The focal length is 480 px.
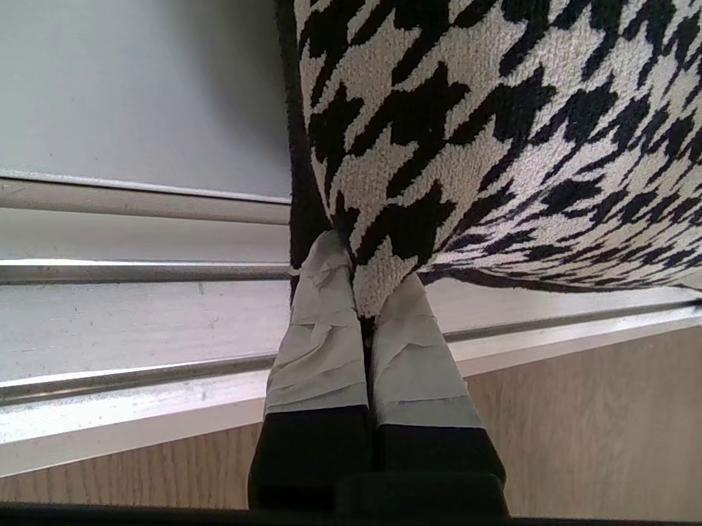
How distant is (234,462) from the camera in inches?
11.10

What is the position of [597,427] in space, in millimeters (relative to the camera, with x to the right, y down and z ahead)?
(321, 216, 645)

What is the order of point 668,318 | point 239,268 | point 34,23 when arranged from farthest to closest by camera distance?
point 668,318, point 239,268, point 34,23

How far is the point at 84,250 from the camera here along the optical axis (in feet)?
0.53

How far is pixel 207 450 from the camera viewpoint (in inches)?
10.56

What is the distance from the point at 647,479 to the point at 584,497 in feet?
0.81

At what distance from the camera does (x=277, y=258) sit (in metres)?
0.21

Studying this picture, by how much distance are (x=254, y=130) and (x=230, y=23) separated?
0.132 feet

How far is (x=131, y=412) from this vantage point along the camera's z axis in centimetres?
17.6

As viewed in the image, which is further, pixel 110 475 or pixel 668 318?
pixel 668 318

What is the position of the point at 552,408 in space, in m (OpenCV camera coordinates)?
(0.227, 0.166, 0.556)

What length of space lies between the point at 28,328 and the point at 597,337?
0.46 metres

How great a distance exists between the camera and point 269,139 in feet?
0.65

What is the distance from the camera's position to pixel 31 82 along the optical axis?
14.3 cm

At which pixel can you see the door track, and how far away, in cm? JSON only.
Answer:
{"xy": [60, 322], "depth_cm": 15.8}

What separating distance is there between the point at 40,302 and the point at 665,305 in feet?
1.98

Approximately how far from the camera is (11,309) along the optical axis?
0.483 ft

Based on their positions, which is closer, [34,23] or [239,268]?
[34,23]
